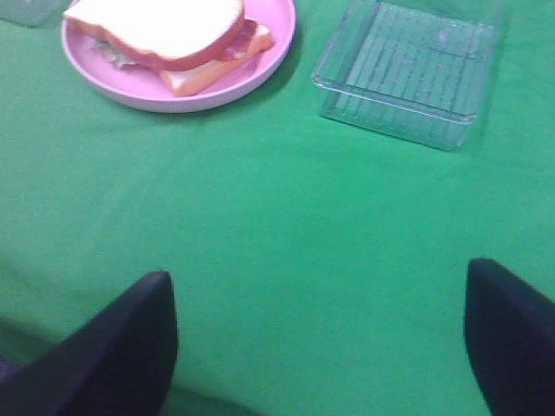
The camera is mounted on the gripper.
<question>How much more must the gripper move forward for its fingers to be level with the top bread slice?</question>
<answer>Roughly 16 inches ahead of the tips.</answer>
<question>How far apart sideways are the gripper tips and the top bread slice, and in what direction?</question>
<answer>It comes to 5 inches left.</answer>
